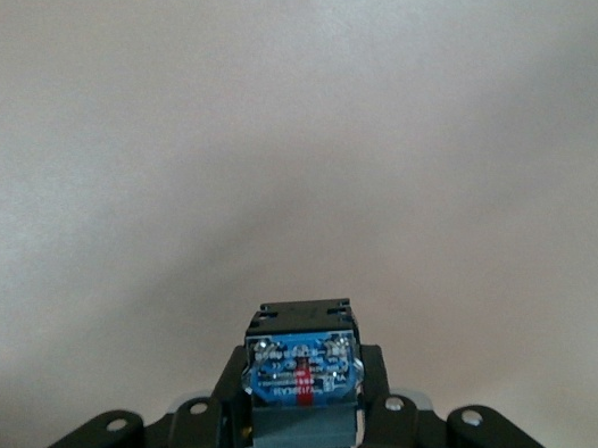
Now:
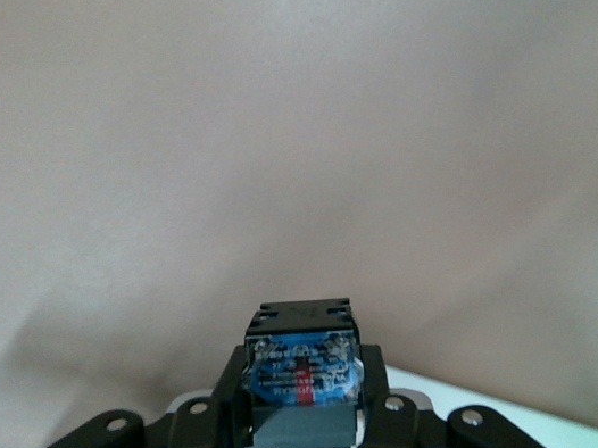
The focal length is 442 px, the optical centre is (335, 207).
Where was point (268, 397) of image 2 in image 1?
moved
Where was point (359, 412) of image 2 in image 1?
moved
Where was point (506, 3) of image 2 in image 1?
[515, 193]
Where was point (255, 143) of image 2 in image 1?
[178, 242]
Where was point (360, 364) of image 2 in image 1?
on the gripper
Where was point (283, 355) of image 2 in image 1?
moved
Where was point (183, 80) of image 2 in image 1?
[116, 143]
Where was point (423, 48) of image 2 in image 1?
[408, 207]
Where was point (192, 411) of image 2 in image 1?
on the gripper
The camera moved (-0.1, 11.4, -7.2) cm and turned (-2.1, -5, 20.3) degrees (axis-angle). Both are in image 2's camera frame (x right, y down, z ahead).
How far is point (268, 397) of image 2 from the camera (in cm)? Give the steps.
Same point in image 1: it moved, so can't triangulate
Depth ≈ 13.3 cm
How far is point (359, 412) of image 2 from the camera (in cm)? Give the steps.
Same point in image 1: it moved, so can't triangulate
Depth ≈ 14.0 cm
